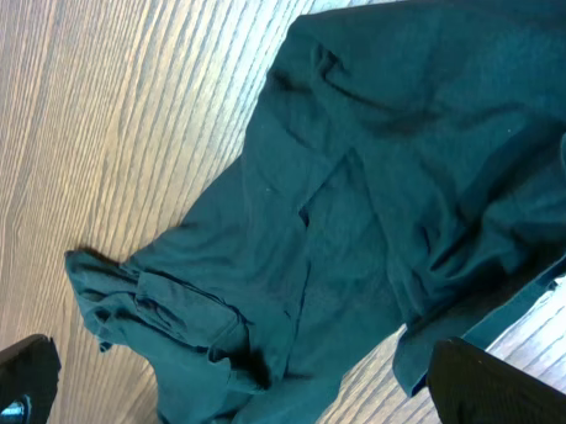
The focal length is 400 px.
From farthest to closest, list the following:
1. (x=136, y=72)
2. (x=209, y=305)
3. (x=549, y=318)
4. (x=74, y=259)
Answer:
(x=74, y=259) → (x=209, y=305) → (x=136, y=72) → (x=549, y=318)

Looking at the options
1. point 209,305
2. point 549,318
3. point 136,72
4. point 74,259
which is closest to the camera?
point 549,318

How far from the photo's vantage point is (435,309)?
0.272 meters

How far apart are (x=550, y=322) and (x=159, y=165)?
30.0 centimetres

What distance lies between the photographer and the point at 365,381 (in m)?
0.334

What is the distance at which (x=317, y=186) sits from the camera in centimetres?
28.1

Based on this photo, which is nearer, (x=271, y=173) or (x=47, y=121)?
(x=271, y=173)

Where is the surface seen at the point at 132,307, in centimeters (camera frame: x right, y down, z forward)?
(-14.4, 9.1, 36.9)

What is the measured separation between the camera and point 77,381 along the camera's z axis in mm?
478

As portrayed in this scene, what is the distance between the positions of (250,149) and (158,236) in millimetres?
130

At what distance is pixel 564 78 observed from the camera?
0.733 ft

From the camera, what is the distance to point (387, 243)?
276 millimetres

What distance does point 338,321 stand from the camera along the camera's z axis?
0.314 meters

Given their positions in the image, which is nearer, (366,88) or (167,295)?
(366,88)

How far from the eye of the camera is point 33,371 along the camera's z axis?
8.0cm

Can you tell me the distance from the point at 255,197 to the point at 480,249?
0.490 feet

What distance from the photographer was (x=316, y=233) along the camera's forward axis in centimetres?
29.2

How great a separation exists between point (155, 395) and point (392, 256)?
317 millimetres

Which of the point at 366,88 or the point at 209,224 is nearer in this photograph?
the point at 366,88

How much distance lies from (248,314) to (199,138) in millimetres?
154

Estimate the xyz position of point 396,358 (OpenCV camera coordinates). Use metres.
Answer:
(0.078, 0.101, 0.285)

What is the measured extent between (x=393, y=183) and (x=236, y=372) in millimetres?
218

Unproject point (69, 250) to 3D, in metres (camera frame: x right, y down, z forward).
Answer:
(-0.224, 0.041, 0.399)
